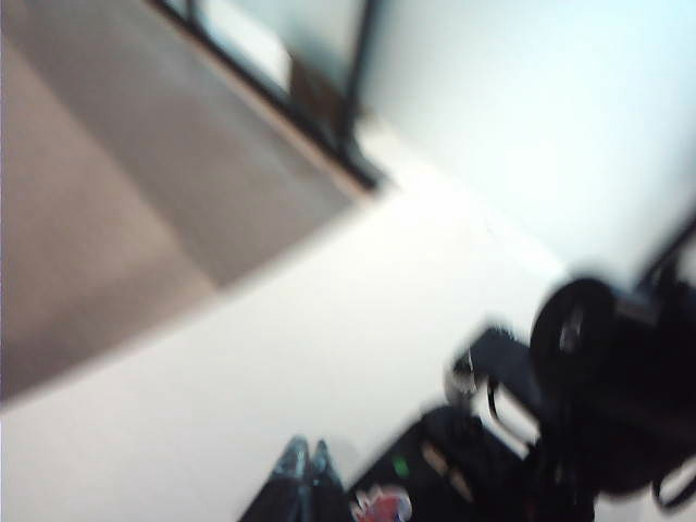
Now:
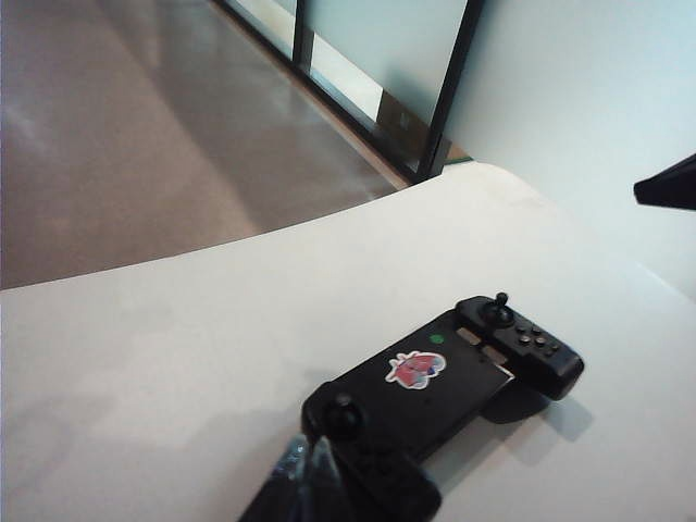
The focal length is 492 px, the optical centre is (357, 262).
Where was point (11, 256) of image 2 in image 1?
out of view
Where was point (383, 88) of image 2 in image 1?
[287, 45]
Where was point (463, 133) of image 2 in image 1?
[379, 103]
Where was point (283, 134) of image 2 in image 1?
[182, 105]
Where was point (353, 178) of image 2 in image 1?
[267, 153]
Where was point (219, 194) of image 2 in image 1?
[115, 184]
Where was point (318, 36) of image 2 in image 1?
out of view
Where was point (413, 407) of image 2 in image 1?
out of view
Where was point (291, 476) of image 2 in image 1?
on the gripper
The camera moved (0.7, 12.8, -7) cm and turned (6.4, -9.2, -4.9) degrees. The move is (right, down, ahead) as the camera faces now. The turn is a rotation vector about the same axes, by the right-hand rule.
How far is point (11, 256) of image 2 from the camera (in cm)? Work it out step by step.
Same point in image 1: out of view, so can't triangulate
Depth by eye ≈ 140.3 cm
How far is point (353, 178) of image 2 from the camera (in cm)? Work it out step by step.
Same point in image 1: (267, 153)
Lens distortion: small
Without the rotation = (267, 153) rotated by (-6.4, 9.2, 4.9) degrees = (355, 207)
Disparity in y = 207 - 178 = 29 px
Pixels from centre = 207 - 262 = -55 px
Depth = (focal length * move down - pixels from centre * move ahead) / disparity = (492 * 12.8 - (-55) * (-7)) / 29 = (6297.6 - 385) / 29 = 5912.6 / 29 = 203.9 cm
